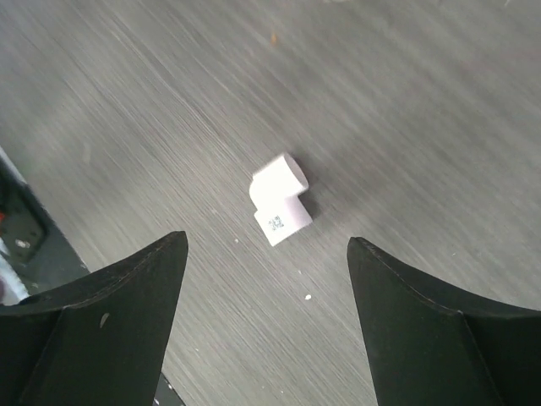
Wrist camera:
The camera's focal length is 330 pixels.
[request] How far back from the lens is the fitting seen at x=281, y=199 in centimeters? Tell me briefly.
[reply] 24.8 cm or so.
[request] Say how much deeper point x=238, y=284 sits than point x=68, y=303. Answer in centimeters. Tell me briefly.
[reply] Estimated 23.5 cm.
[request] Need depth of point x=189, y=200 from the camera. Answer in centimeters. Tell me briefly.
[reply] Around 31.6 cm.
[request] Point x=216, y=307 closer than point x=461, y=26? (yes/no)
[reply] No.
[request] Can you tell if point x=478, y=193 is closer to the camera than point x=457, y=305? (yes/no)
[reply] No.
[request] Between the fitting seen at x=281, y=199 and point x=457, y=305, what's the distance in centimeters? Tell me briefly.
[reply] 18.3 cm or so.
